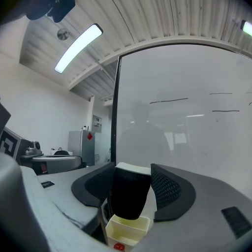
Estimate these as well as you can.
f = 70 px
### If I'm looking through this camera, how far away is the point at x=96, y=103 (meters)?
3.156 m

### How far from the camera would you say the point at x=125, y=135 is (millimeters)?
256 mm

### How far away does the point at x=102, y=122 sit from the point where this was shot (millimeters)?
3411 mm

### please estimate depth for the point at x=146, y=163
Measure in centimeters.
20.6 cm

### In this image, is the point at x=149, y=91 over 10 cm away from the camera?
Yes

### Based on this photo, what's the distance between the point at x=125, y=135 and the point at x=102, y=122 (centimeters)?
334.8 cm

